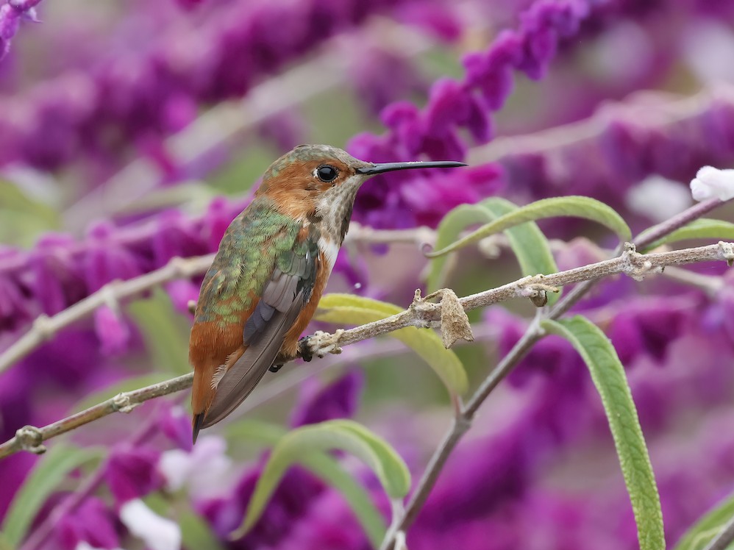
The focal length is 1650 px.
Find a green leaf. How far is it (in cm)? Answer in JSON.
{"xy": [544, 212], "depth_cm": 25.4}
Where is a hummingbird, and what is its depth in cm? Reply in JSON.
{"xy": [272, 272], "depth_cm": 27.0}
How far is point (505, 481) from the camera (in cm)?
38.5
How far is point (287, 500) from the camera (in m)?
0.337
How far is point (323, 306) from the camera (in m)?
0.275
